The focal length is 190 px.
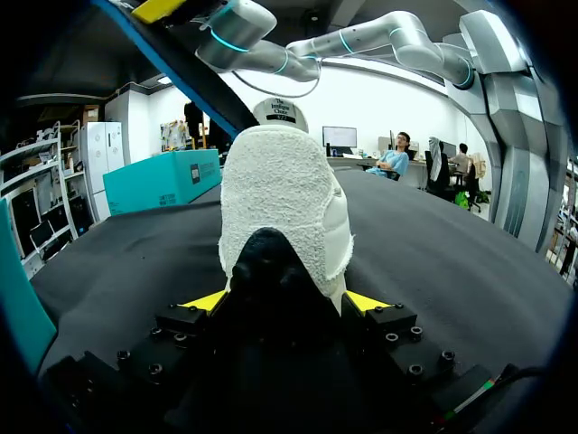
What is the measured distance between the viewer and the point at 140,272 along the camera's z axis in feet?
0.54

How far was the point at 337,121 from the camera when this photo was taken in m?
2.89

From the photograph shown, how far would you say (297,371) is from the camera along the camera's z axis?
0.08 metres

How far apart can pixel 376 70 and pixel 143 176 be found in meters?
3.93

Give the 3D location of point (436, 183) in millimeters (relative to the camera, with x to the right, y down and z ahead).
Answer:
(2127, -554, 2069)

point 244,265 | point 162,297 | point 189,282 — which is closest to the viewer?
point 244,265

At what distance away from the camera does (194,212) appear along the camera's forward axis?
364 mm

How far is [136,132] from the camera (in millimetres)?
2370

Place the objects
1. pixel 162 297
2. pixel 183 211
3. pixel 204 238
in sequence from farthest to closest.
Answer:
pixel 183 211, pixel 204 238, pixel 162 297

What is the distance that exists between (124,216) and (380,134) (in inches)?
147.13

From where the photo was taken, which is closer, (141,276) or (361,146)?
(141,276)

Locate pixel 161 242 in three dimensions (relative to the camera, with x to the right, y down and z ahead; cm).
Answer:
(-18.6, 3.1, 23.6)

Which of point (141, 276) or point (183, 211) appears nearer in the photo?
point (141, 276)

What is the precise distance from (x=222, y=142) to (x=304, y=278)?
2.56 meters

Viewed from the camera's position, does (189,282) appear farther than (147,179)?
No

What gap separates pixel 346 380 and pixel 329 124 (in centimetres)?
340.3

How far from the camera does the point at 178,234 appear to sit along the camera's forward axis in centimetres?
26.2

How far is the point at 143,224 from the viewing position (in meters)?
0.31

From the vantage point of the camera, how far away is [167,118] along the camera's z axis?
2.68 metres

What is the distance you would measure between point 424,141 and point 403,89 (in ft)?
3.83

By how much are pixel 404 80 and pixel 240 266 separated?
14.720 feet

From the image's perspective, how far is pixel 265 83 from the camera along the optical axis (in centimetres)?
261.2

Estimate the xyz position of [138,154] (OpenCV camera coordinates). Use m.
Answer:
(-2.704, -1.230, 2.522)
